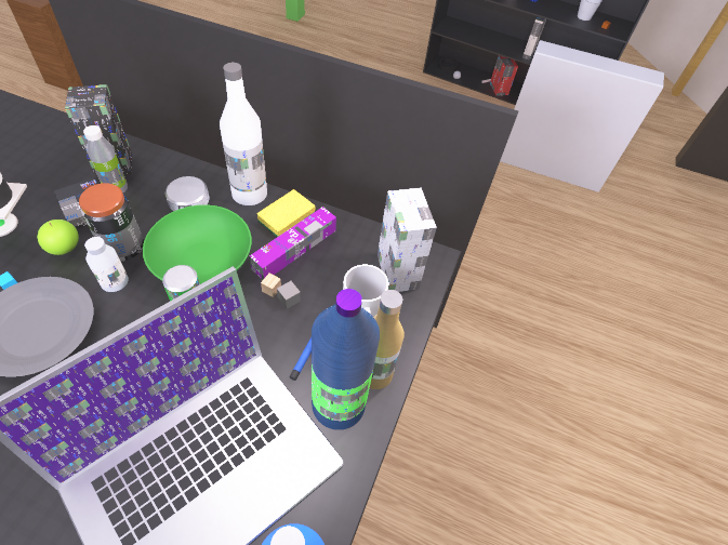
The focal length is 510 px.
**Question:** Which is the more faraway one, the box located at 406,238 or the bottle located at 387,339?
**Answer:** the box

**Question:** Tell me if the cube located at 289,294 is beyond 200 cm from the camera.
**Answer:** nope

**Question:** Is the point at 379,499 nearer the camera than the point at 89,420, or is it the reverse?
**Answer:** the point at 89,420

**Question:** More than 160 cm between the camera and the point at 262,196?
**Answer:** nope

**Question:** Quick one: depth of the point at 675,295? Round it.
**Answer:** around 195 cm

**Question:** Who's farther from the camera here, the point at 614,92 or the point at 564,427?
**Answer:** the point at 614,92

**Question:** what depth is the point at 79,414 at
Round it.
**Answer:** around 67 cm

